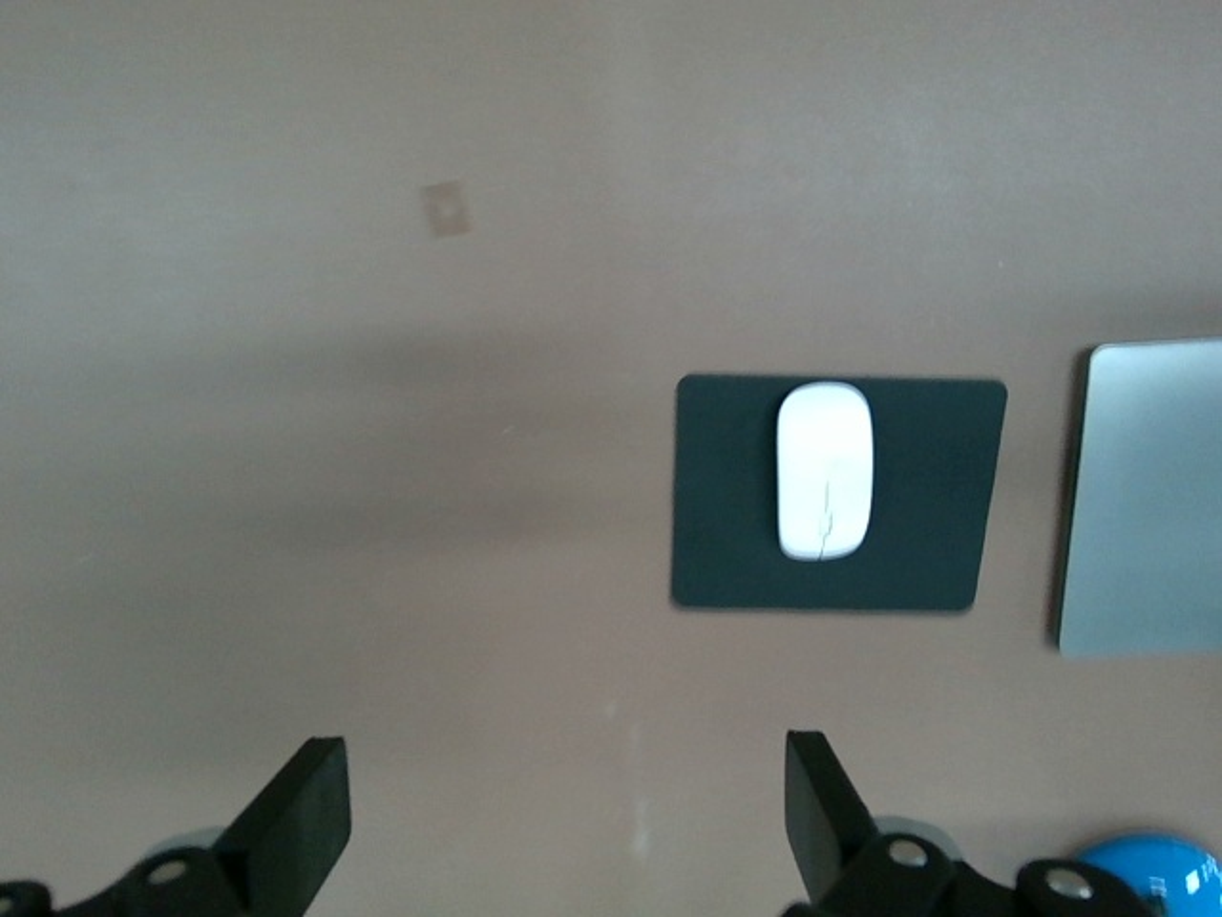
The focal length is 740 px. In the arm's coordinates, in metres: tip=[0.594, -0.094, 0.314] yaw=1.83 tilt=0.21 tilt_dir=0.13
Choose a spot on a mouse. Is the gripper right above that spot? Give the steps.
Mouse: pixel (825, 421)
Going straight down, the gripper lands at: (613, 416)
Gap right in the picture ≈ 0.132 m
Gap up in the picture ≈ -0.003 m
Picture right, in the arm's axes = (cos(yaw), sin(yaw)) = (cos(1.83), sin(1.83)) = (-0.256, 0.967)
Picture up, in the arm's axes = (-sin(yaw), cos(yaw)) = (-0.967, -0.256)
Move = gap right × picture right + gap up × picture up = 0.132 × (-0.256, 0.967) + (-0.003) × (-0.967, -0.256) = (-0.031, 0.128) m
Target = tip + move = (0.594, -0.094) + (-0.031, 0.128) = (0.563, 0.034) m
Length of the move = √((-0.031)² + 0.128²) = 0.132 m
Lined up (within 0.02 m)? 0.132 ≥ 0.02, so no
